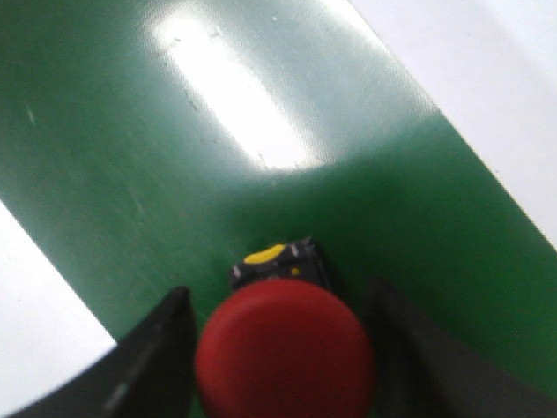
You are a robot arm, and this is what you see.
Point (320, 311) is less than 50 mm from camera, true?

Nope

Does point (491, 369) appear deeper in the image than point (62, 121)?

Nope

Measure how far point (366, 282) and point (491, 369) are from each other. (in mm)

Around 86 mm.

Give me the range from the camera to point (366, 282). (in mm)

Estimated at 160 mm.

